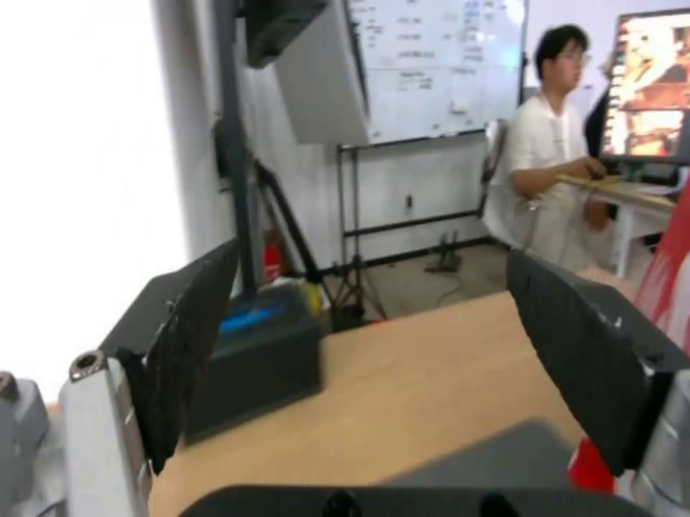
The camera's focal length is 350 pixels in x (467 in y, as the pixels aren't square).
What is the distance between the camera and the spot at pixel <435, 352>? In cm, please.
59.3 centimeters
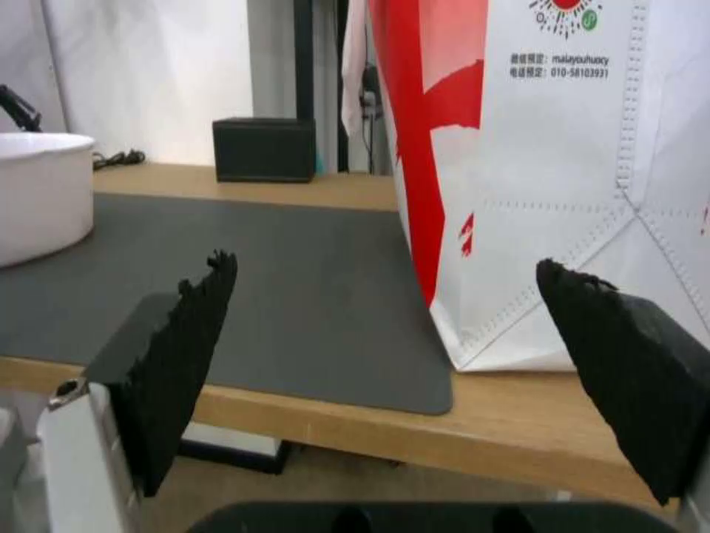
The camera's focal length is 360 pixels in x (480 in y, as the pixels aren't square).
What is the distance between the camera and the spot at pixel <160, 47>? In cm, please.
88.2 centimeters
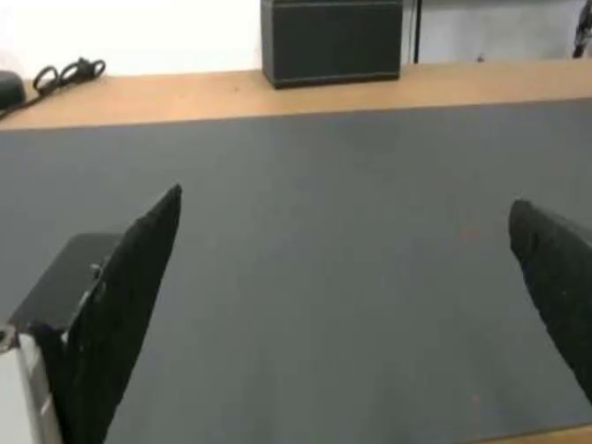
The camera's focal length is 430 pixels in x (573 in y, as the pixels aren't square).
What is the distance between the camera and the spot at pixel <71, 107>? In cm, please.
58.4 centimeters
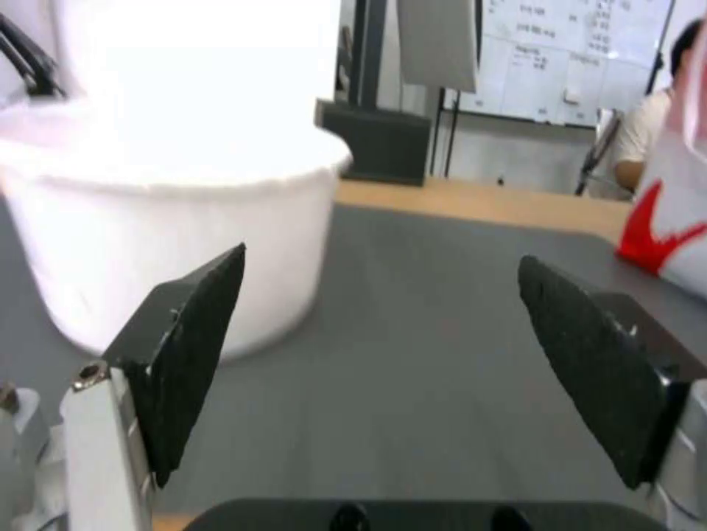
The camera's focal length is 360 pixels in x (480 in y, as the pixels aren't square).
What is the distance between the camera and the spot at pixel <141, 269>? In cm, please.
19.1 centimeters
